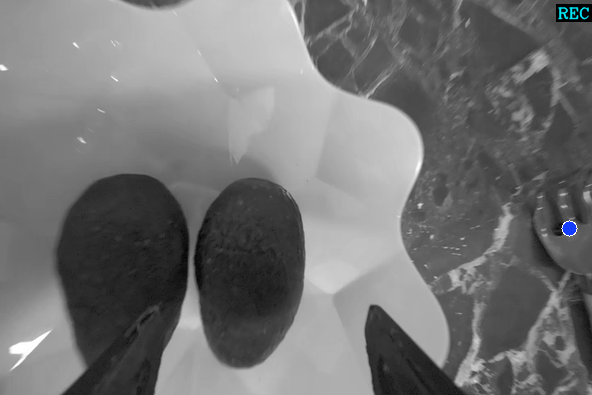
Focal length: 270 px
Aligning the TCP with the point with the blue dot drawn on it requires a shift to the right.
